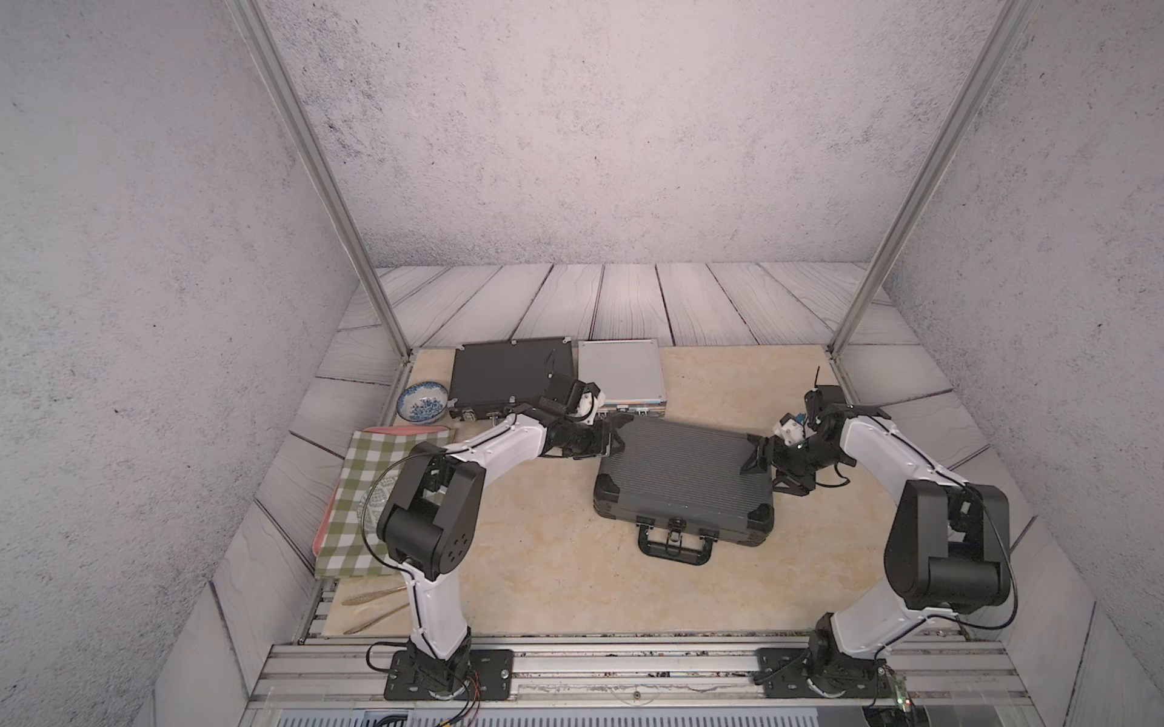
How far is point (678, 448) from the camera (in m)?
0.93
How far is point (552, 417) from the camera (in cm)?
72.5
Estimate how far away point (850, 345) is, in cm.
121.7
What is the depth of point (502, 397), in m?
1.05
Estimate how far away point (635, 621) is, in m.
0.80
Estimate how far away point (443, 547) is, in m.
0.49
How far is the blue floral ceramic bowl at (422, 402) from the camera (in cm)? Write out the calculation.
Edges: (396, 402), (447, 402)
Physical span ≈ 11.4 cm
Span in the image = 447 - 396 = 51 px
Focal length ≈ 460 px
Distance from the camera = focal length × physical span / span in the image = 460 × 11.4 / 51 = 102.8 cm
